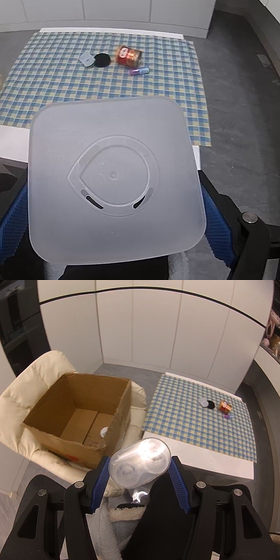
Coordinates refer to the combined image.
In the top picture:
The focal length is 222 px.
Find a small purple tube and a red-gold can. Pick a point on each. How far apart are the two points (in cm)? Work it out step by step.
Small purple tube: at (139, 71), depth ≈ 63.3 cm
Red-gold can: at (129, 55), depth ≈ 61.0 cm
Difference across the image ≈ 5.0 cm
Depth difference = 63.3 - 61.0 = 2.3 cm
Distance = √(difference across the image² + depth difference²) = √(5.0² + 2.3²) = 5.5 cm
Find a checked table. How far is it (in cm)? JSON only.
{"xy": [47, 86], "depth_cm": 61.2}
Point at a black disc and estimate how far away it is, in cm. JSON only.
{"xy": [101, 60], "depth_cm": 66.4}
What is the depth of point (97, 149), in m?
0.103
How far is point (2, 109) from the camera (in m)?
0.567
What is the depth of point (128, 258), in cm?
8.1
